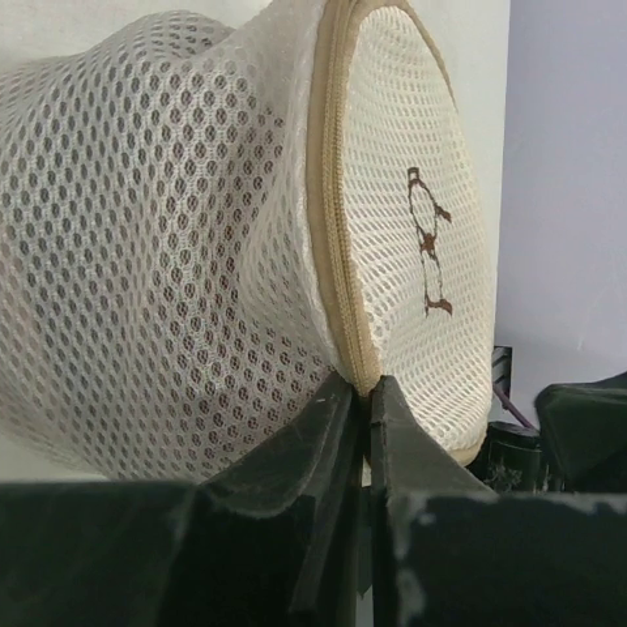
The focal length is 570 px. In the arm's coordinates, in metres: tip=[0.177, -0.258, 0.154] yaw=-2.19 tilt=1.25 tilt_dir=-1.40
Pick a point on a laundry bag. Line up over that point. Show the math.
Laundry bag: at (193, 222)
Spot straight below the gripper: (26, 338)
Gap right in the image ≈ -0.024 m, ignoring height (the point only appears right of the landing spot because of the viewpoint)
Gap up in the image ≈ 0.042 m
Image right, in the arm's axes = (cos(yaw), sin(yaw)) = (cos(-2.19), sin(-2.19)) = (-0.580, -0.814)
Image up, in the arm's axes = (-sin(yaw), cos(yaw)) = (0.814, -0.580)
Move = gap right × image right + gap up × image up = -0.024 × (-0.580, -0.814) + 0.042 × (0.814, -0.580) = (0.048, -0.005) m
Target = tip + move = (0.177, -0.258) + (0.048, -0.005) = (0.225, -0.263) m
Length of the move = √(0.048² + (-0.005)²) = 0.048 m
Lined up to begin with (within 0.02 m)? 0.048 ≥ 0.02, so no
